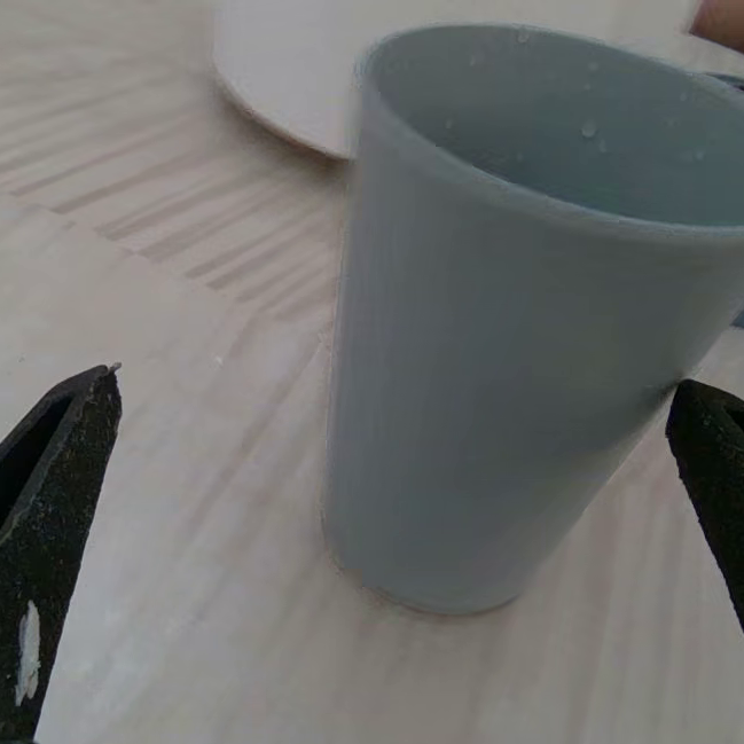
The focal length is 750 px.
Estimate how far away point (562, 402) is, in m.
0.126
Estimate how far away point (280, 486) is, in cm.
21.0
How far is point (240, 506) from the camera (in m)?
0.202
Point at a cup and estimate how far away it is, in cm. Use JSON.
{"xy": [526, 324], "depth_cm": 11.4}
